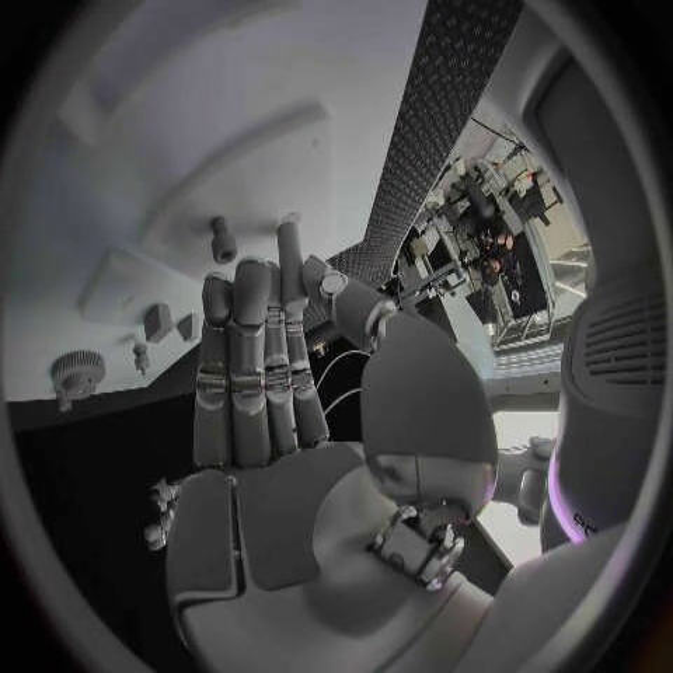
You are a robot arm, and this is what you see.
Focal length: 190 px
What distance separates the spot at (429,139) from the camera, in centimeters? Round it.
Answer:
Approximately 12 centimeters.
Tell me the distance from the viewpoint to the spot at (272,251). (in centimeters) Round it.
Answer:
Approximately 16 centimeters.
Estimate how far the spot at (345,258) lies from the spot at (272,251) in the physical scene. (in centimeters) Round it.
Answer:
Approximately 13 centimeters.
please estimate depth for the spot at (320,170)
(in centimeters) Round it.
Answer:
Approximately 10 centimeters.
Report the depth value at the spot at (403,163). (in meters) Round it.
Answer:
Approximately 0.13 meters.
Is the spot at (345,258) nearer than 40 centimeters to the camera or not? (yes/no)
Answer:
Yes.
